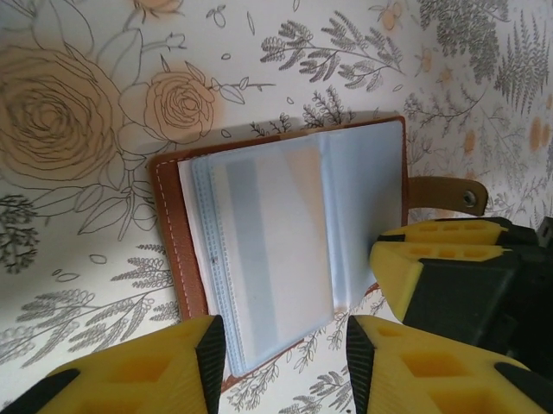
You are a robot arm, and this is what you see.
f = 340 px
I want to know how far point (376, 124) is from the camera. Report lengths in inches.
About 7 inches
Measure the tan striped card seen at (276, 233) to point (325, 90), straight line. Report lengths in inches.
About 3 inches
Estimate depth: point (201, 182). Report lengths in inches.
About 5 inches
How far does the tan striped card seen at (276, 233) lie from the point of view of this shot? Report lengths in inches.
About 6 inches
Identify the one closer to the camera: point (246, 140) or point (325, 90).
Point (246, 140)
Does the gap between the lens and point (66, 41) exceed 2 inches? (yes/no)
Yes
